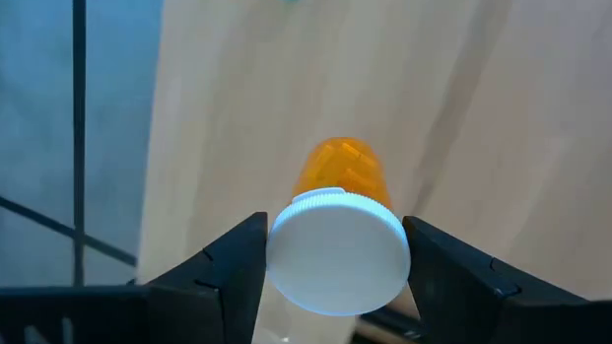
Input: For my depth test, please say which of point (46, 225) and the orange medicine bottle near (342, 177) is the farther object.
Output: That would be point (46, 225).
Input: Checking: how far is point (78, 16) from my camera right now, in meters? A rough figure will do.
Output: That's 1.40 m.
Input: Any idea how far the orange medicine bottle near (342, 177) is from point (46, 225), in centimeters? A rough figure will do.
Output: My estimate is 224 cm.
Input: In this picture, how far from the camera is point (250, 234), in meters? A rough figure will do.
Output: That's 0.09 m.
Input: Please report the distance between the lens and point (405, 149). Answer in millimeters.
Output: I'd estimate 337 mm.
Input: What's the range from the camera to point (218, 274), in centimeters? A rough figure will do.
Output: It's about 7 cm away.
